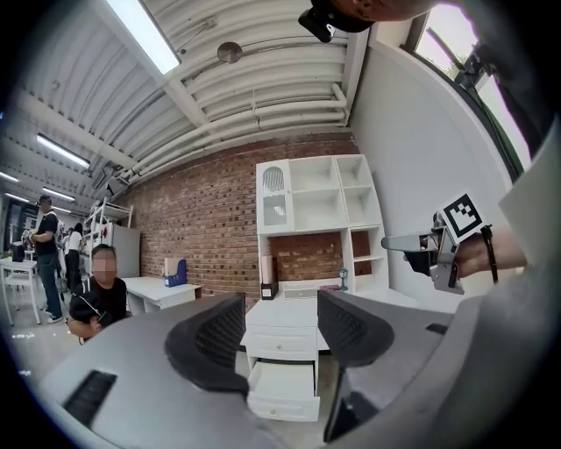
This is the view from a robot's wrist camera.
The depth of pixel (365,295) is 74.1cm.
In this image, the depth of pixel (329,268) is roughly 118.5cm.
The range from the camera to pixel (196,162) is 170.2cm.
Pixel (322,216) sits 120.5cm from the camera.
Looking through the camera, pixel (329,217) is about 119.4cm away.
The distance between the lens and pixel (394,167) is 84.6cm.
The distance from the camera to pixel (250,244) comes out to 135.0cm.
